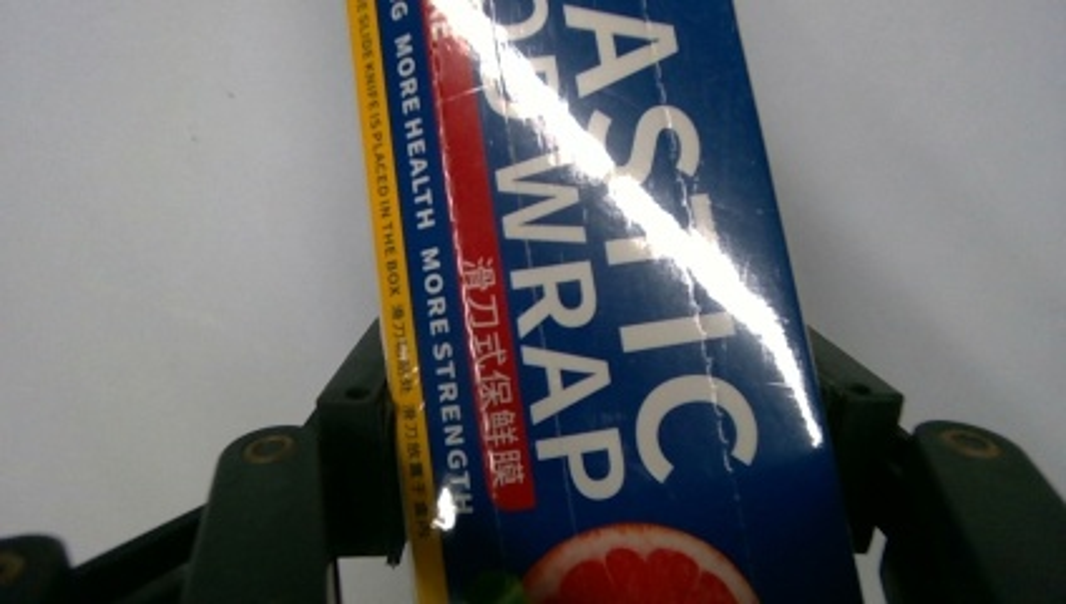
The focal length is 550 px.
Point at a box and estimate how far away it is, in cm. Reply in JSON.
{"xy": [617, 456], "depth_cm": 6.8}
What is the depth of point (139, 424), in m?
0.13
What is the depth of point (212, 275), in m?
0.13
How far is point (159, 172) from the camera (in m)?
0.13
